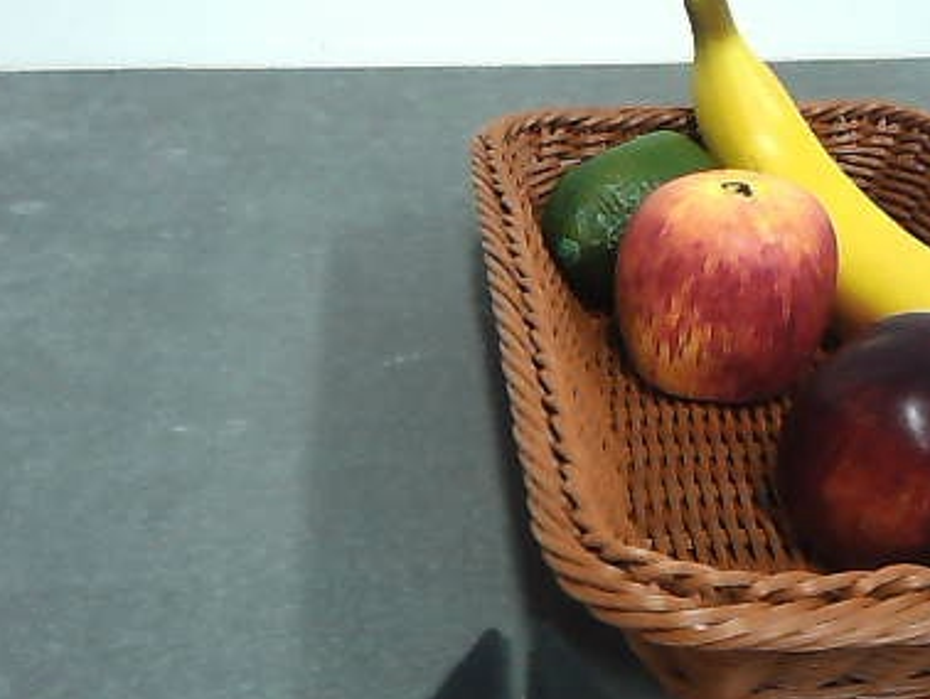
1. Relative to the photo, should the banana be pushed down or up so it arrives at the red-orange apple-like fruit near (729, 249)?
down
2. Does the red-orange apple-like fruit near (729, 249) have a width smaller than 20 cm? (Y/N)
Y
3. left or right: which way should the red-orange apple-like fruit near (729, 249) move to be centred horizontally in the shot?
left
